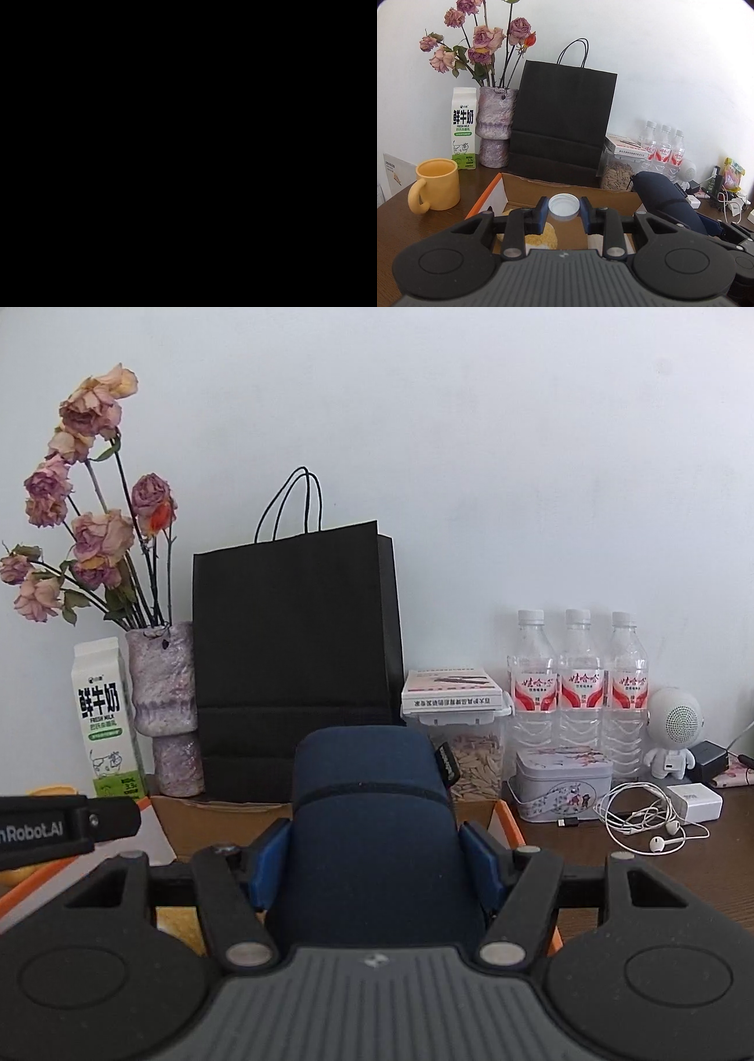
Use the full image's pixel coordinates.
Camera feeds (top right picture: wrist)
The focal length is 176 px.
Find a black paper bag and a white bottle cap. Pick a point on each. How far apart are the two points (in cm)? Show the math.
Black paper bag: at (563, 118), depth ≈ 45.5 cm
White bottle cap: at (563, 205), depth ≈ 13.5 cm
Offset across the image ≈ 14.1 cm
Depth offset = 45.5 - 13.5 = 32.0 cm
Straight-line distance = √(offset across the image² + depth offset²) = √(14.1² + 32.0²) = 35.0 cm
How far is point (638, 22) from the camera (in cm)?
44.2
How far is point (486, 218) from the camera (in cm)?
8.6
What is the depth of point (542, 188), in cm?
34.8
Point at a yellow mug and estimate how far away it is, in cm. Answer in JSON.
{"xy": [436, 186], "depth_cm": 25.7}
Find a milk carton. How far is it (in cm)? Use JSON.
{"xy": [463, 128], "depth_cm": 42.2}
